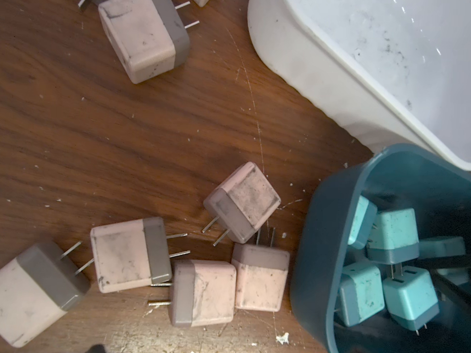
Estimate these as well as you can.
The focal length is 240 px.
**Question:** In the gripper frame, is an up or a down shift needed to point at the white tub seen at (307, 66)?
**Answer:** up

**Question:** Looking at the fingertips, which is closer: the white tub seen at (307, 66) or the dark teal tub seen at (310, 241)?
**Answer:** dark teal tub

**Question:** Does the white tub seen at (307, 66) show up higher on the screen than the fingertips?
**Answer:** yes

